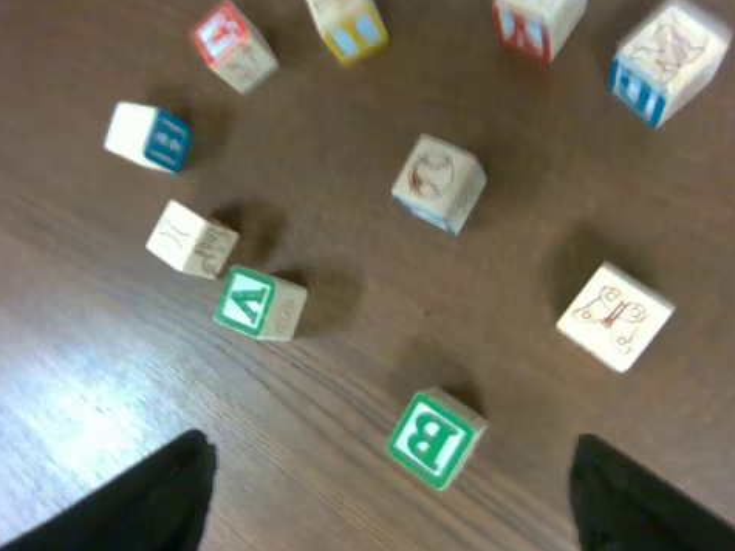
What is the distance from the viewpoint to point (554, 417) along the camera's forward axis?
21.7 centimetres

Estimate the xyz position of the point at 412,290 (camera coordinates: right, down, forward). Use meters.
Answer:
(0.023, 0.007, 0.250)

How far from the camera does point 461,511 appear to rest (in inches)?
8.84

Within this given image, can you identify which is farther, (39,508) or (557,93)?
(39,508)

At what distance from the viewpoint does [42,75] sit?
0.383 meters

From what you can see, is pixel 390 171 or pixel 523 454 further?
pixel 390 171

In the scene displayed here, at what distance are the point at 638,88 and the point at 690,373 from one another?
0.122m

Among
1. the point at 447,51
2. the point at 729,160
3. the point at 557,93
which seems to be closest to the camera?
the point at 729,160

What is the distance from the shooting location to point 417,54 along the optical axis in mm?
271

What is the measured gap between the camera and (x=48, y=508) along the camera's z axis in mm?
313

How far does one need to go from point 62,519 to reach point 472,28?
27.1 cm

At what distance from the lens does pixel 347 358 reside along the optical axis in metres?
0.257

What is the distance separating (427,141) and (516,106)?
2.18 inches

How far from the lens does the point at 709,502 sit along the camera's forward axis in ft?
0.626

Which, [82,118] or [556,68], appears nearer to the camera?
[556,68]

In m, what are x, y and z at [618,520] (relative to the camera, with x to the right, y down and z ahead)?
(0.038, 0.037, 0.075)

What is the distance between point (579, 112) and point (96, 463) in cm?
33.2

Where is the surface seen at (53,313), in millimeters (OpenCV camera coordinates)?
(-207, 25, 338)

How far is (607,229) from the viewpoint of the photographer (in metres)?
0.221

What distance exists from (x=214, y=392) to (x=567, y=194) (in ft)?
0.696

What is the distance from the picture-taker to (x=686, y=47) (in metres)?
0.191

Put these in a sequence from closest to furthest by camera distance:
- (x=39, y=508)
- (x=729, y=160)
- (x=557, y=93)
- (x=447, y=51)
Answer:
1. (x=729, y=160)
2. (x=557, y=93)
3. (x=447, y=51)
4. (x=39, y=508)
